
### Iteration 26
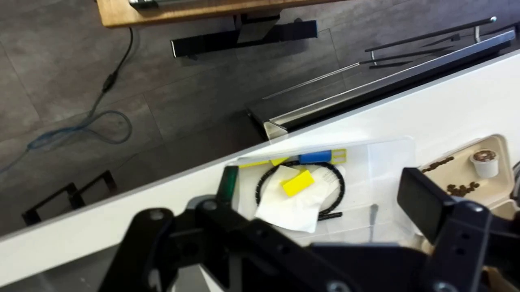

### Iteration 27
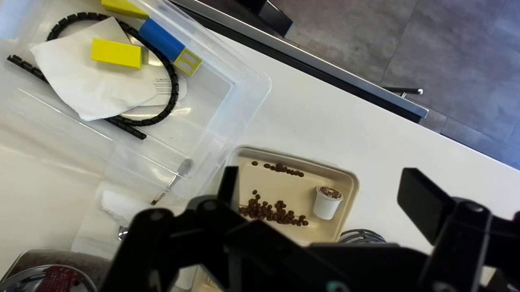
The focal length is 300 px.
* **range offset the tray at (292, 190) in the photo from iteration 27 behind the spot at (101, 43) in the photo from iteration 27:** 14.7 centimetres.
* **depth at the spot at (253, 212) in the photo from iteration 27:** 54.4 centimetres.
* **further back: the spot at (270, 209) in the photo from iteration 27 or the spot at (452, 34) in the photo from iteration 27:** The spot at (452, 34) in the photo from iteration 27.
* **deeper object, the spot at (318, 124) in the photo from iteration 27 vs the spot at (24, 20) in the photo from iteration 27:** The spot at (318, 124) in the photo from iteration 27.
